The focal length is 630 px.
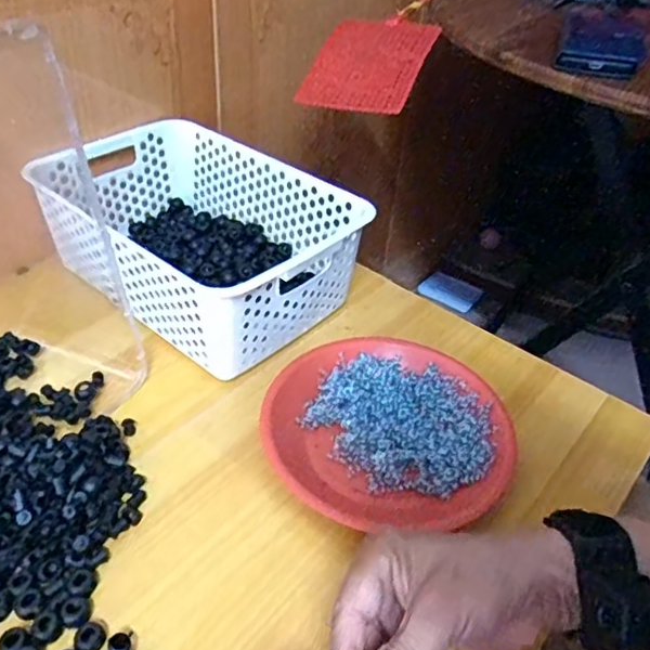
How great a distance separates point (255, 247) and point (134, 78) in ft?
0.782

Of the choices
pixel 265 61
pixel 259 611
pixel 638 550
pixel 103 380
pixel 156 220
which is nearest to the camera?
pixel 638 550

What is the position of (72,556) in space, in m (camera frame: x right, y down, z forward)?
(-0.165, 0.151, 0.412)

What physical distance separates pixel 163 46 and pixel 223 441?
17.43 inches

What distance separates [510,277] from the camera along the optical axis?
1.447 metres

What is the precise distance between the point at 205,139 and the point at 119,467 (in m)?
0.398

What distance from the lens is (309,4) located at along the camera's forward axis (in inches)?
33.03

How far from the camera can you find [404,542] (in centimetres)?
35.0

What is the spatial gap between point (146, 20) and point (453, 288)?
3.478 ft

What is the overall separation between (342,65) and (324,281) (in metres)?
0.256

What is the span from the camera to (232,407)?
0.549 metres

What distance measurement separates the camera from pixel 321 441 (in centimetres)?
51.1

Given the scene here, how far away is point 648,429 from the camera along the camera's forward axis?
0.543 metres

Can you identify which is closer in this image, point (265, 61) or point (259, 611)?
point (259, 611)

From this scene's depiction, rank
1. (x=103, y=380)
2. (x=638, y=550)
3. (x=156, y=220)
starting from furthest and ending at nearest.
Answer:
(x=156, y=220)
(x=103, y=380)
(x=638, y=550)

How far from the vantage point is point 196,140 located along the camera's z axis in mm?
709

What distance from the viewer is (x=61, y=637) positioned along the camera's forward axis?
387 millimetres

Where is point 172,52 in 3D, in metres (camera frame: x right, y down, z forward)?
(-0.170, -0.305, 0.686)

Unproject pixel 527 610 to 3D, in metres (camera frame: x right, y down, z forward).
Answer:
(0.104, 0.147, 0.333)

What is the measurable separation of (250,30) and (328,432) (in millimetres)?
530

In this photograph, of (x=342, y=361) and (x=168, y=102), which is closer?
(x=342, y=361)

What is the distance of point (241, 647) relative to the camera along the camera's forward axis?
394 mm
